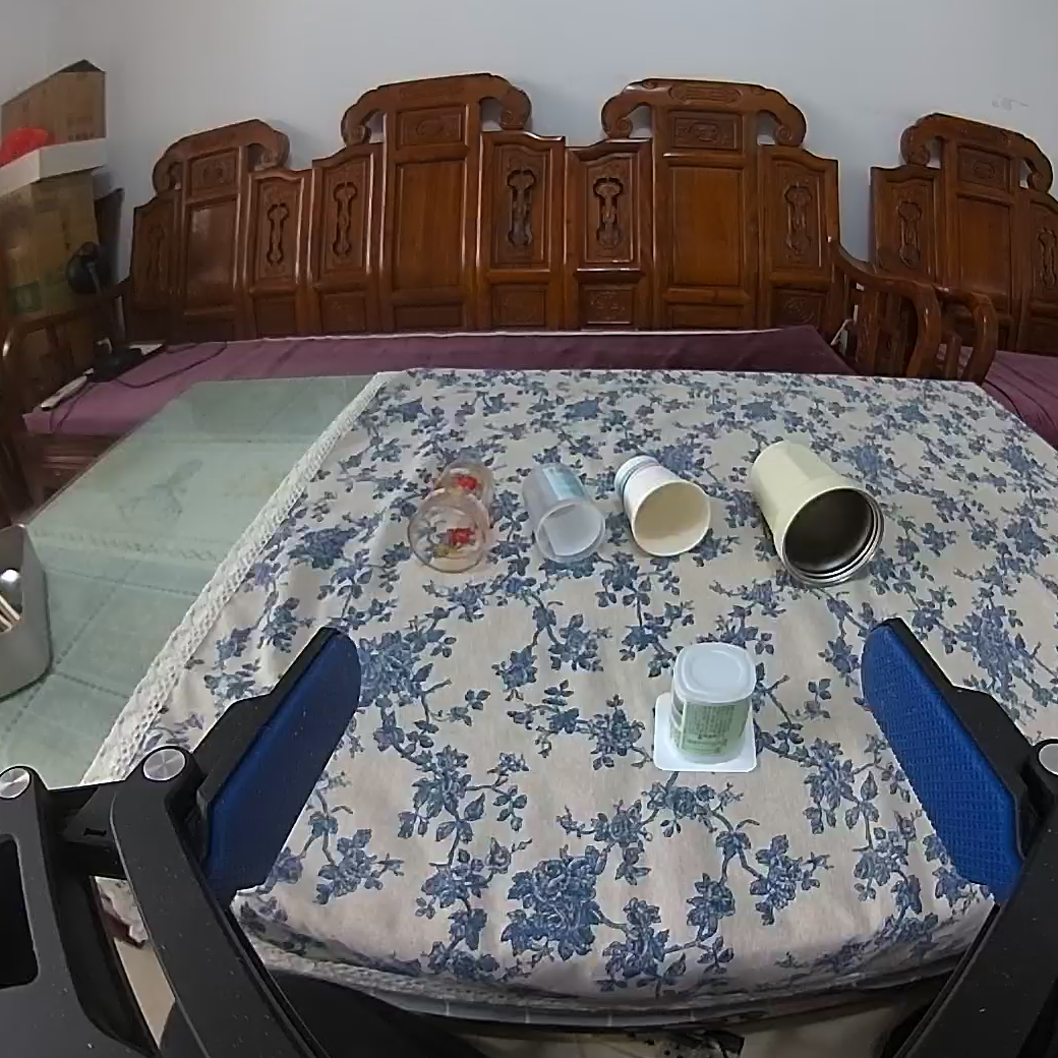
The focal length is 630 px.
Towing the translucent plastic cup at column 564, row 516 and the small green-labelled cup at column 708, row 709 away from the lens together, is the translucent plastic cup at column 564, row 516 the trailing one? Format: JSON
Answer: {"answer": "no"}
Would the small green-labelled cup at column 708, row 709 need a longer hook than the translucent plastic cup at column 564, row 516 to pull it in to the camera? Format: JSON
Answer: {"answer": "no"}
